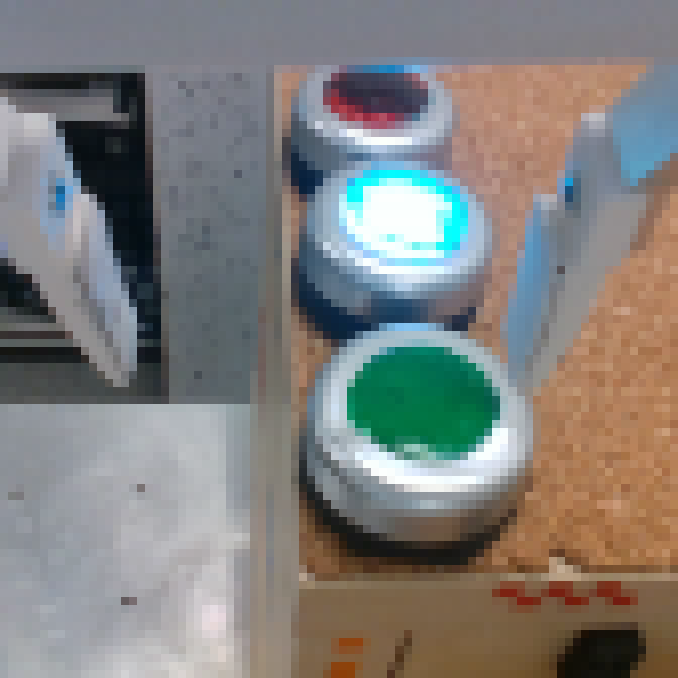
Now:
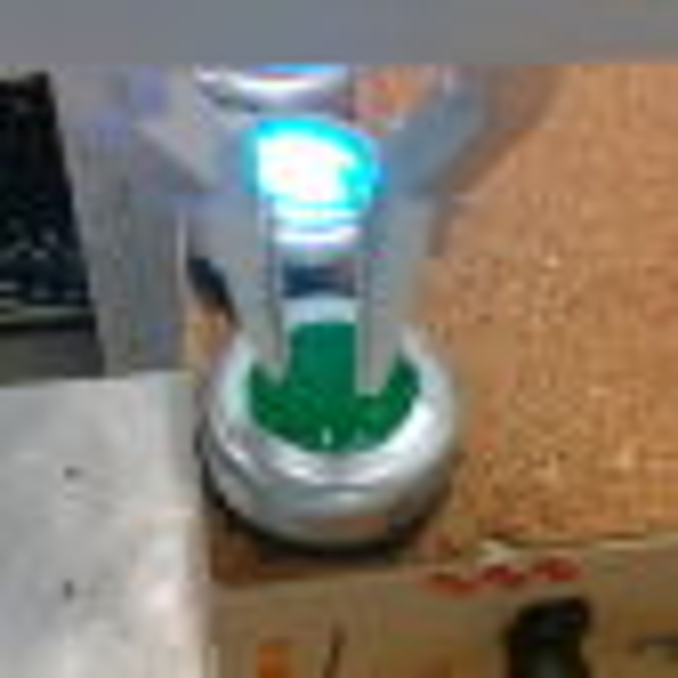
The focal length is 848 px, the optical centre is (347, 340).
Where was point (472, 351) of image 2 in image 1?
[547, 387]
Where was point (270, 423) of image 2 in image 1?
[366, 430]
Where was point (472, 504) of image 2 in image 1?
[539, 525]
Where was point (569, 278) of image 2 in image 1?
[641, 329]
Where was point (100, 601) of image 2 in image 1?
[158, 615]
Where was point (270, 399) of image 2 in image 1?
[368, 408]
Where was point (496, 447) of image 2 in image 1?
[564, 475]
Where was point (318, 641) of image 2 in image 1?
[386, 643]
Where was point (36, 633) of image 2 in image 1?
[95, 639]
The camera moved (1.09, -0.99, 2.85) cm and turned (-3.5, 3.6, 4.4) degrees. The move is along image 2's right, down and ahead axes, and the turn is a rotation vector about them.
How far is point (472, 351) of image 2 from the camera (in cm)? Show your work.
Same point in image 1: (547, 387)
Lens distortion: small
With the camera's turn undone = (547, 387) rotated by (3.5, -3.6, -4.4) degrees = (492, 322)
Disparity in y = 322 - 351 = -29 px
Pixels from centre = 322 - 340 = -18 px
Depth = (focal length · move down - pixels from centre · move ahead) / disparity = (848 · (-0.99) - (-18) · 2.85) / (-29) = (-839.52 - (-51.3)) / (-29) = -788.22 / (-29) = 27.2 cm
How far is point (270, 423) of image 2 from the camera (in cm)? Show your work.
Same point in image 1: (366, 430)
Lens distortion: small
With the camera's turn undone = (366, 430) rotated by (3.5, -3.6, -4.4) degrees = (318, 378)
Disparity in x = 318 - 270 = 48 px
Pixels from centre = 318 - 347 = -29 px
Depth = (focal length · move right - pixels from centre · move ahead) / disparity = (848 · 1.09 - (-29) · 2.85) / 48 = (924.32 - (-82.65)) / 48 = 1006.97 / 48 = 21.0 cm
